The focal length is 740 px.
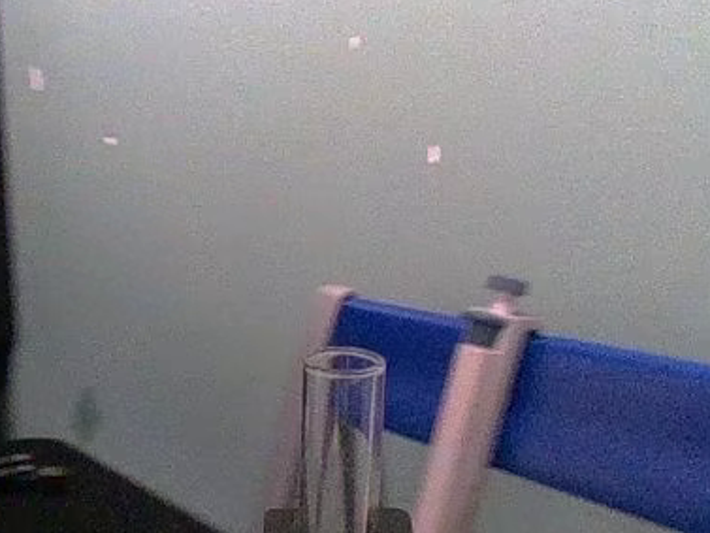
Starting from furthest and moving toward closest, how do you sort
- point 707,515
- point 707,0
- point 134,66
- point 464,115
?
point 134,66 > point 464,115 > point 707,0 > point 707,515

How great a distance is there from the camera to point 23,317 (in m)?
0.976

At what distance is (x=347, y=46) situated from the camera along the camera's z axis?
0.576 m

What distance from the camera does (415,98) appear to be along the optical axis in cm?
53.6

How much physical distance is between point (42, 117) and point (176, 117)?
0.286 metres

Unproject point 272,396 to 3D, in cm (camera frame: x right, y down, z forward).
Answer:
(-7.3, 11.5, 64.8)

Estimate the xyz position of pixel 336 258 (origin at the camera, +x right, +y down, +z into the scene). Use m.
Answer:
(-0.016, -0.006, 0.592)

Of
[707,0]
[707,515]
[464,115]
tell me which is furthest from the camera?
[464,115]

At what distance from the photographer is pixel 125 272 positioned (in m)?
0.801

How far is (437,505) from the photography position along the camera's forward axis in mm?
337

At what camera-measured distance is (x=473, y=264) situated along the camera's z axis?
1.669 ft

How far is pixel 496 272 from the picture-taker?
0.498m

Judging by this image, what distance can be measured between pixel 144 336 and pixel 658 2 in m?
0.574

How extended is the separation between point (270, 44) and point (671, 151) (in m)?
0.346

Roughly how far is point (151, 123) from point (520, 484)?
0.506 m

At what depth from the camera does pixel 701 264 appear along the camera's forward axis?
41.4 centimetres

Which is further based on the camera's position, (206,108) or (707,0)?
(206,108)

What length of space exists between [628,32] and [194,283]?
446 millimetres

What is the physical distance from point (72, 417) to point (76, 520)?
0.739 ft

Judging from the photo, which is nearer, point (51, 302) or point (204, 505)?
point (204, 505)

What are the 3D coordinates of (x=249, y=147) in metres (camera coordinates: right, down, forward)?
(-0.094, -0.105, 0.656)

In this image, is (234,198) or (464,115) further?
(234,198)

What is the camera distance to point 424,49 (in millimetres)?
529
